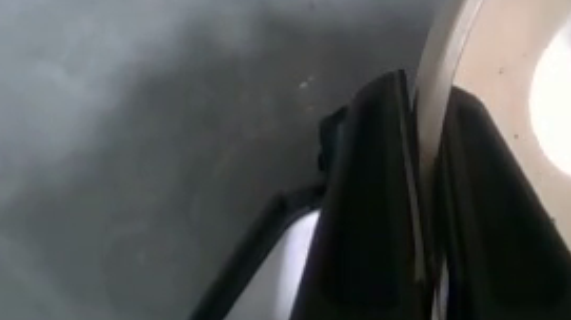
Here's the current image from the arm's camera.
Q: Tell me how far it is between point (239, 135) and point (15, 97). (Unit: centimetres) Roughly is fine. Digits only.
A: 20
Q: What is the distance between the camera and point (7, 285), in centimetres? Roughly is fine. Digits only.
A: 69
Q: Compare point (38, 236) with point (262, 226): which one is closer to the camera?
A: point (262, 226)
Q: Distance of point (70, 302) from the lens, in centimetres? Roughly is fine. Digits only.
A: 71
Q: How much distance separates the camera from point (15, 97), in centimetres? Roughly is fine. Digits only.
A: 65
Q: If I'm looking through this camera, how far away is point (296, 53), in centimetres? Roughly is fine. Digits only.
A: 66
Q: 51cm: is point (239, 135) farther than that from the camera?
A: Yes.
